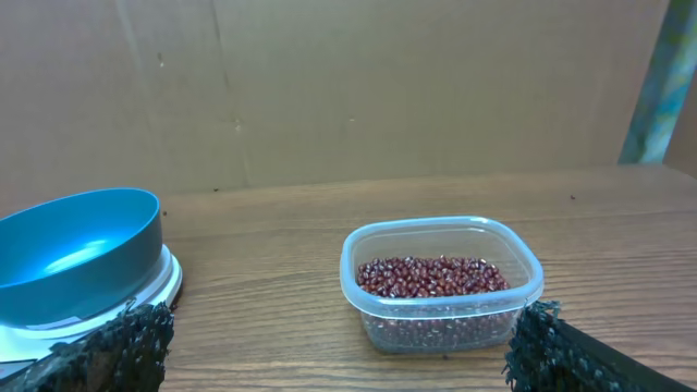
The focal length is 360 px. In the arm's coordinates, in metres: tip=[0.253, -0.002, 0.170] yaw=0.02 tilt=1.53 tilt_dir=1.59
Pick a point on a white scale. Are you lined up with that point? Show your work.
White scale: pixel (25, 343)
Where the gripper would land if it went straight down: below the picture
Offset right in the picture: about -0.291 m
Offset up in the picture: about 0.144 m
Picture right, in the arm's axes = (cos(yaw), sin(yaw)) = (cos(0.02), sin(0.02)) = (1.000, 0.020)
Picture up, in the arm's axes = (-sin(yaw), cos(yaw)) = (-0.020, 1.000)
Move = offset right * picture right + offset up * picture up = -0.291 * (1.000, 0.020) + 0.144 * (-0.020, 1.000) = (-0.294, 0.138) m
New position = tip + move = (0.253, -0.002) + (-0.294, 0.138) = (-0.041, 0.136) m
Distance to move = sqrt((-0.294)^2 + 0.138^2) = 0.325 m
Lined up (within 0.02 m)? 0.325 >= 0.02, so no
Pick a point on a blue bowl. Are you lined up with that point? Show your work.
Blue bowl: pixel (81, 244)
Where the gripper would land if it went straight down: below the picture
Offset right in the picture: about -0.309 m
Offset up in the picture: about 0.255 m
Picture right, in the arm's axes = (cos(yaw), sin(yaw)) = (cos(0.02), sin(0.02)) = (1.000, 0.020)
Picture up, in the arm's axes = (-sin(yaw), cos(yaw)) = (-0.020, 1.000)
Move = offset right * picture right + offset up * picture up = -0.309 * (1.000, 0.020) + 0.255 * (-0.020, 1.000) = (-0.314, 0.249) m
New position = tip + move = (0.253, -0.002) + (-0.314, 0.249) = (-0.061, 0.247) m
Distance to move = sqrt((-0.314)^2 + 0.249^2) = 0.401 m
Lined up (within 0.02 m)? 0.401 >= 0.02, so no
